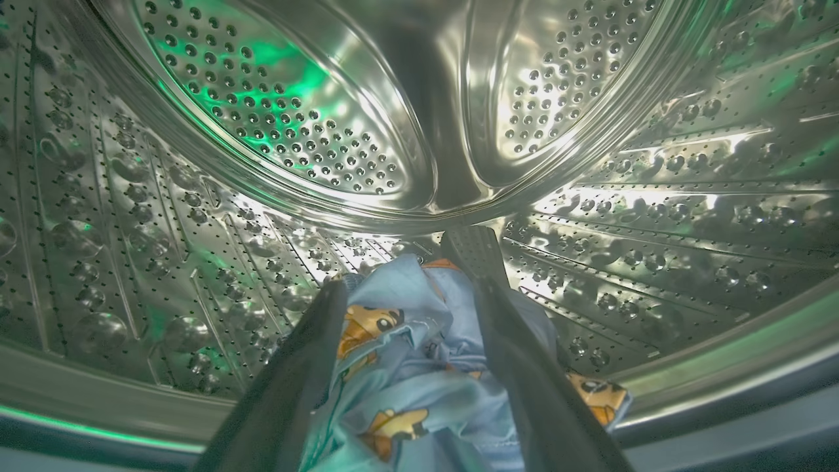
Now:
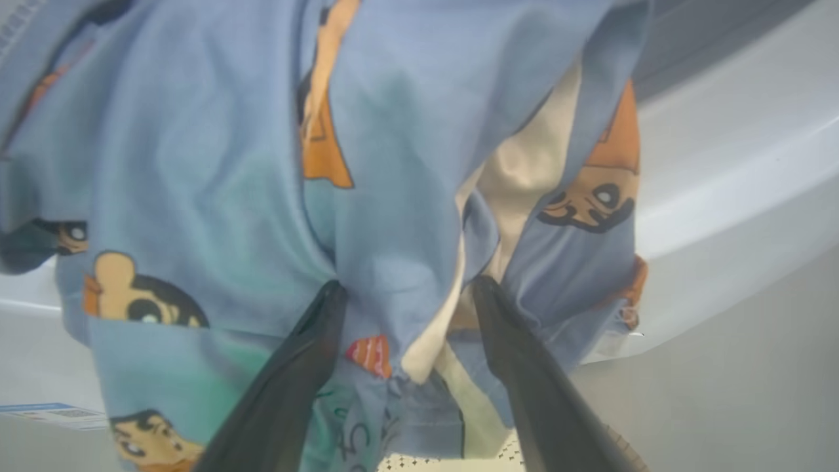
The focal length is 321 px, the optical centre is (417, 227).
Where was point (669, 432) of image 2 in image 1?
out of view
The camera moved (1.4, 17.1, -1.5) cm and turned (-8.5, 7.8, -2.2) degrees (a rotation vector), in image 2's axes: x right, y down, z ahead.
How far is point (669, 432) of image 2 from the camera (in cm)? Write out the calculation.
In image 1: out of view, so can't triangulate
Estimated depth ≈ 30.3 cm
